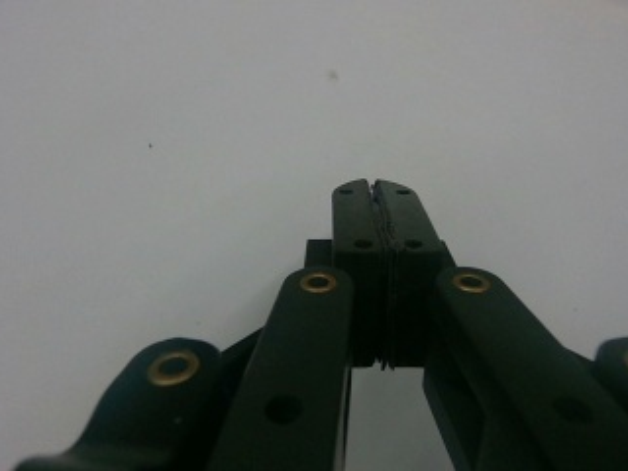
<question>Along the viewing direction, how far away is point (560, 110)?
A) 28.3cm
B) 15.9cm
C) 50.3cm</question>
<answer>B</answer>
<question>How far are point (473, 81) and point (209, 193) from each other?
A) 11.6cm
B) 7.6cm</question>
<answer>A</answer>
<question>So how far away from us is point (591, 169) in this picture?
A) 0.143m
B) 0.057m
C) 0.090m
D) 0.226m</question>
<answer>A</answer>
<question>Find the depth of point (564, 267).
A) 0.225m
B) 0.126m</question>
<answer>B</answer>
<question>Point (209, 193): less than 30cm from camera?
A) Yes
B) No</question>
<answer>A</answer>
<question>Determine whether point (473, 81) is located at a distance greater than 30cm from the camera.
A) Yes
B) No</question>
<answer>B</answer>
